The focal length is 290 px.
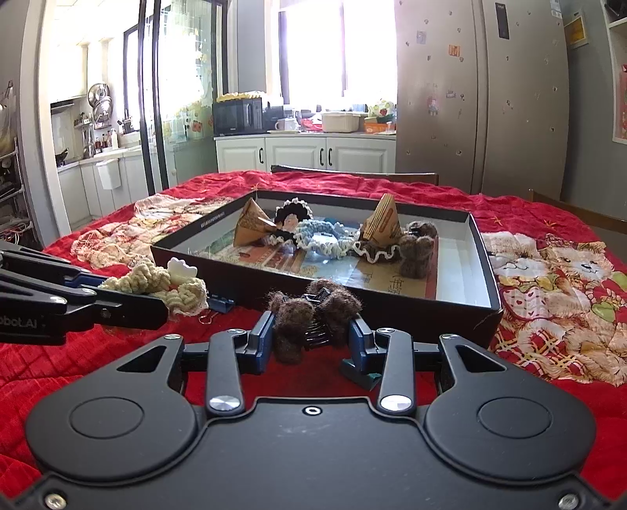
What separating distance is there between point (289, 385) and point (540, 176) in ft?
4.966

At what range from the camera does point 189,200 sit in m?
0.553

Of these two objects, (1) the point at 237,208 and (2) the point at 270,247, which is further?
(1) the point at 237,208

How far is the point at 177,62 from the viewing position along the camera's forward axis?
67.63 inches

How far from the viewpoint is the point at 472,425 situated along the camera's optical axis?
4.3cm

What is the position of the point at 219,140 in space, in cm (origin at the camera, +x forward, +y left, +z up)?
(207.3, 71.0, 81.8)

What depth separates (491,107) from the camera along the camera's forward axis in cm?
105.4

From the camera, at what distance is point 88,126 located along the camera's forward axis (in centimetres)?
275.9

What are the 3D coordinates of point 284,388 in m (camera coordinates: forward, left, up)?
(0.170, 0.017, -0.090)

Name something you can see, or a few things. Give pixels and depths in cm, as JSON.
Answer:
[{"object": "brown fuzzy hair clip", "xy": [314, 310], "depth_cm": 12.9}, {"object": "cream crocheted scrunchie", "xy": [157, 281], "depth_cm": 15.3}, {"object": "black shallow box", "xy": [451, 310], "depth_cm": 17.3}, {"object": "small blue clip", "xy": [221, 303], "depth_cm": 24.3}]

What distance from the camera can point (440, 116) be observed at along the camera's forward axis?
1.175 metres

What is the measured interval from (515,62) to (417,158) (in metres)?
0.735

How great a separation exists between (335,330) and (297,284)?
0.286 ft

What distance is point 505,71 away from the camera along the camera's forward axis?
94.8 cm

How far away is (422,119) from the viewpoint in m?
1.215

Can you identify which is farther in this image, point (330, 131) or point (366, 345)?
point (330, 131)

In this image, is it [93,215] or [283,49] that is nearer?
[283,49]

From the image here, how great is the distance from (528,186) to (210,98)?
2327mm
